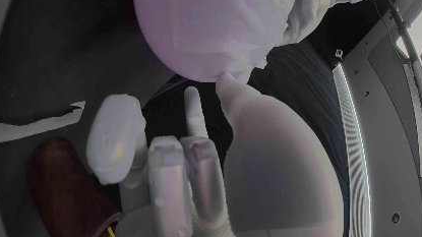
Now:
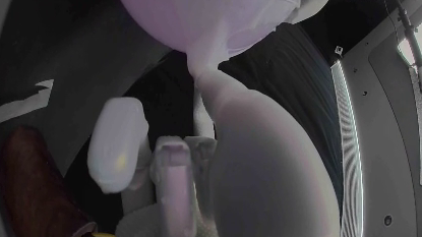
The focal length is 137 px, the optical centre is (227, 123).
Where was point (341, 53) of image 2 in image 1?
[341, 56]
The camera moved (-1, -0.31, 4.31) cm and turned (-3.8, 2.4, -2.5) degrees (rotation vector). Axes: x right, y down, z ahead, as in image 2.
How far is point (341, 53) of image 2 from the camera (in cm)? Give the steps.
Same point in image 1: (341, 56)
Lens distortion: too large to triangulate
Depth ≈ 198.3 cm
